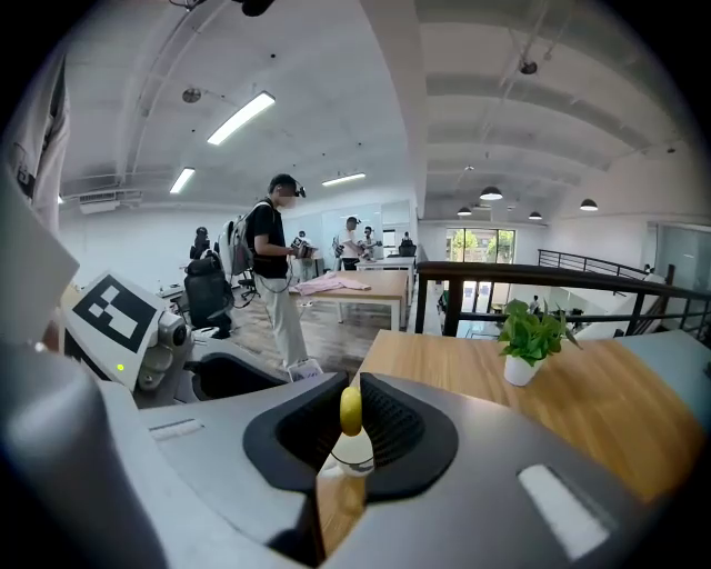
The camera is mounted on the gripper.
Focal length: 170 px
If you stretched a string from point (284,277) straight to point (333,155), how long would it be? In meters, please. 4.102 meters
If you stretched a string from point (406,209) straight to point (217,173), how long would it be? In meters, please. 5.653 meters
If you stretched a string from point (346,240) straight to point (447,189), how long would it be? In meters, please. 4.774 meters
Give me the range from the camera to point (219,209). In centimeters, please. 417.5 centimeters
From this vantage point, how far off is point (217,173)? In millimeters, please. 3402 millimeters
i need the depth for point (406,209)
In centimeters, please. 470.3 centimeters
